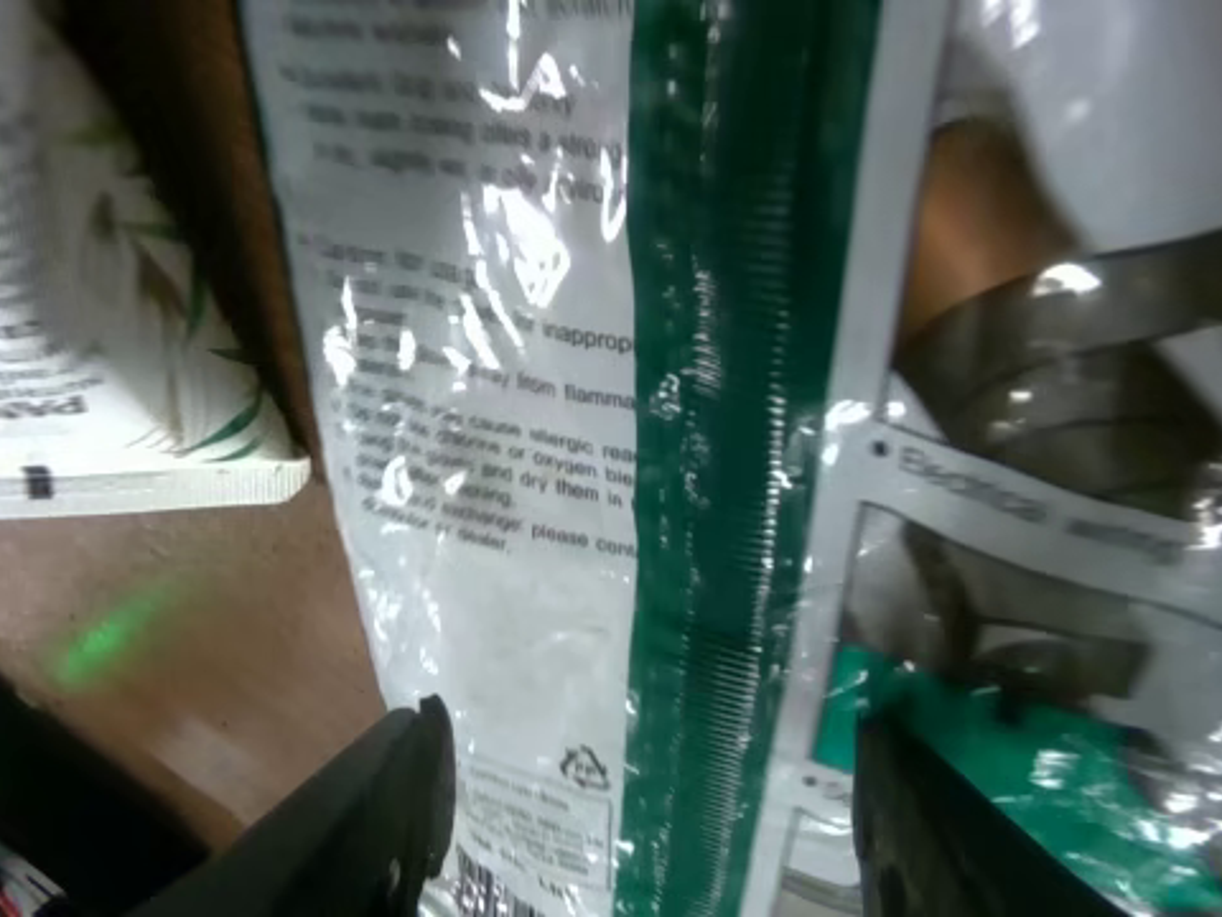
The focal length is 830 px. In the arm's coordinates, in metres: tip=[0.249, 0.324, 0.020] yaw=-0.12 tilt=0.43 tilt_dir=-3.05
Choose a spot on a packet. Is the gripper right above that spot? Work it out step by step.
Packet: at (698, 531)
Where the gripper would land: (703, 630)
Error right in the image ≈ -0.002 m
Error up in the image ≈ 0.016 m
Image right, in the arm's axes = (cos(yaw), sin(yaw)) = (cos(-0.12), sin(-0.12)) = (0.993, -0.120)
Image up, in the arm's axes = (-sin(yaw), cos(yaw)) = (0.120, 0.993)
Move = error right × image right + error up × image up = -0.002 × (0.993, -0.120) + 0.016 × (0.120, 0.993) = (0.000, 0.016) m
Target = tip + move = (0.249, 0.324) + (0.000, 0.016) = (0.249, 0.340) m
Length of the move = √(0.000² + 0.016²) = 0.016 m
Lined up (within 0.02 m)? 0.016 < 0.02, so yes
